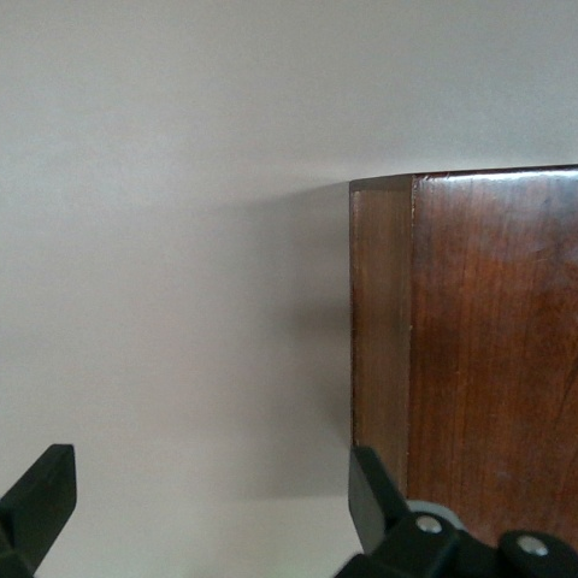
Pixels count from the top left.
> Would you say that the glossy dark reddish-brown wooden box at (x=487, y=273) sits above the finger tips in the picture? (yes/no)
Yes.
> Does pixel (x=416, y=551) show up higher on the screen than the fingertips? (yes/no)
No.
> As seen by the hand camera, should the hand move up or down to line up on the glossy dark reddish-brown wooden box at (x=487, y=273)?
Up.
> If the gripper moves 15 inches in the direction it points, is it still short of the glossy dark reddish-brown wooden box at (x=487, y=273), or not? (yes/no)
No.
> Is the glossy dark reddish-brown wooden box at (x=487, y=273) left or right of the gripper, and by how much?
Right: 7.6 inches.
